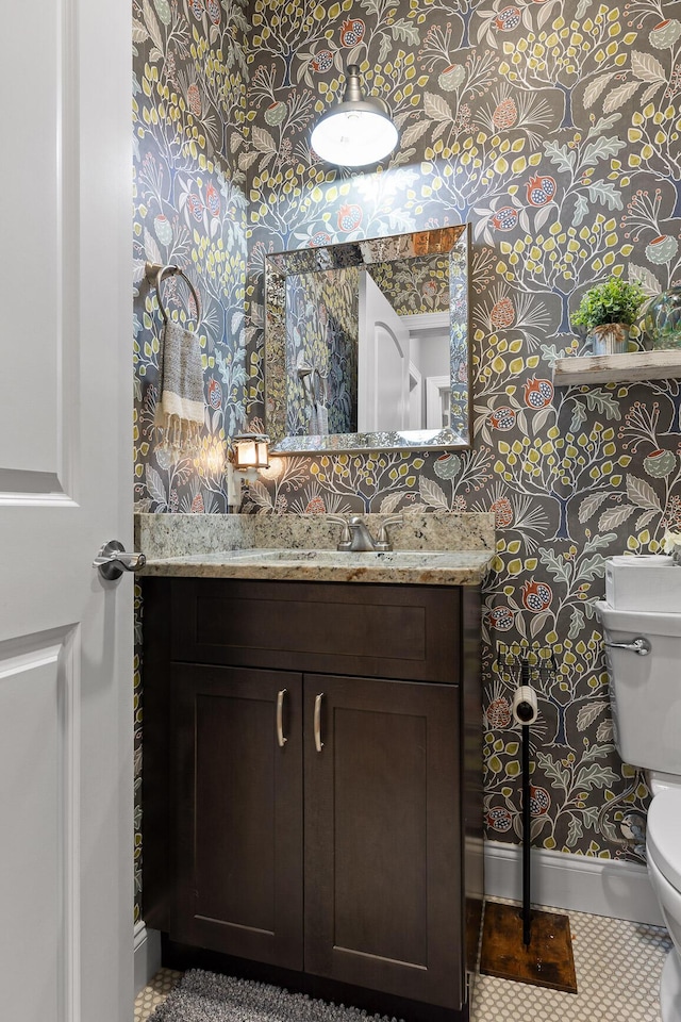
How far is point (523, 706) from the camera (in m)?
1.530
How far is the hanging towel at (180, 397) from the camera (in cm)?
155.0
